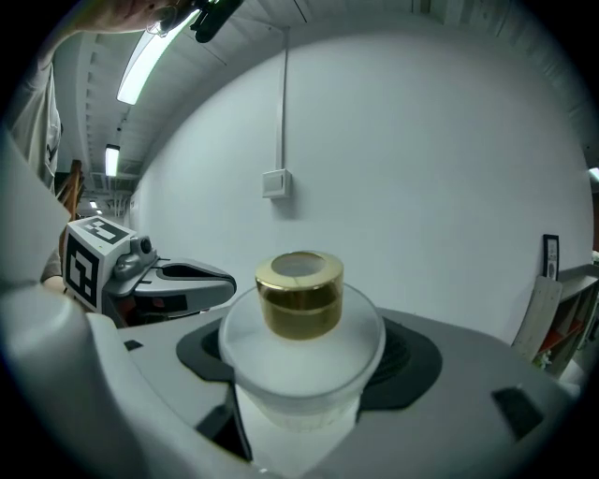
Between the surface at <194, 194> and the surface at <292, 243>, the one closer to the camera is the surface at <292, 243>.
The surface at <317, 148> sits 40.4 centimetres from the camera.
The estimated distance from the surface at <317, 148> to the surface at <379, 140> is 18.8 centimetres.
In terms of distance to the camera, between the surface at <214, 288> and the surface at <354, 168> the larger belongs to the surface at <354, 168>.
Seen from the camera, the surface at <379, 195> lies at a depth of 34.7 centimetres.
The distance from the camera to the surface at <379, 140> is 32.9 centimetres.
